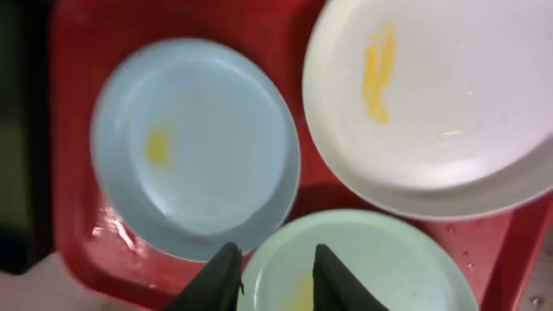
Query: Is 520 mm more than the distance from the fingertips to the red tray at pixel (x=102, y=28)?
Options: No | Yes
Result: Yes
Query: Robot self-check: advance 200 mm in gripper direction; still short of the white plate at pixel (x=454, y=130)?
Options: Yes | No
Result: No
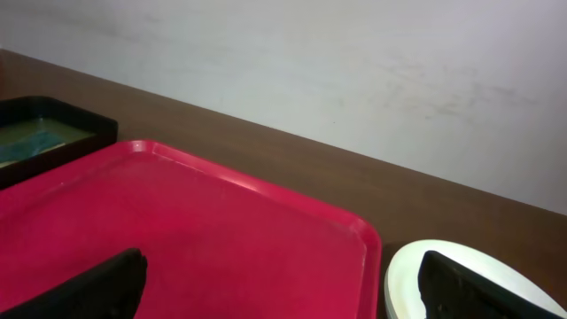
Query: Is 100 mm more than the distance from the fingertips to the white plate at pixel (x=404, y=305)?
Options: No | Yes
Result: No
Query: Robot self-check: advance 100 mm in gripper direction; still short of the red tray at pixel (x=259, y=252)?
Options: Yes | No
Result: Yes
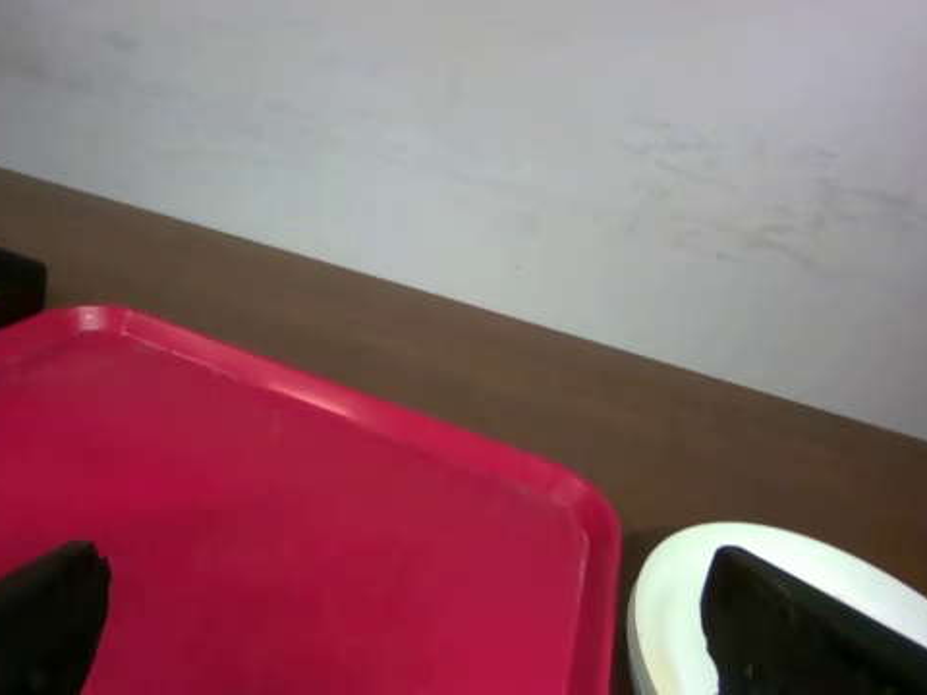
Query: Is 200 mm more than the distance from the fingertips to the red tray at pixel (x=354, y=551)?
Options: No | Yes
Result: No
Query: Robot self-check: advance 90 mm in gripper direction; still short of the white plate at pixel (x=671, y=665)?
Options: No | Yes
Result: Yes
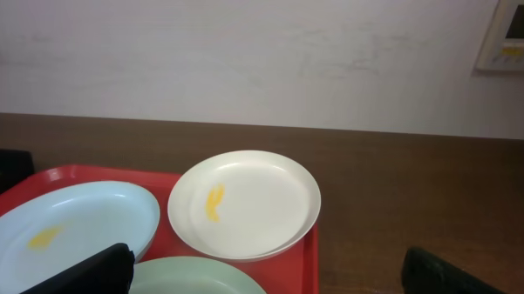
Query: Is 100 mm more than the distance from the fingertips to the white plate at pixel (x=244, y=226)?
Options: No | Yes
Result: No
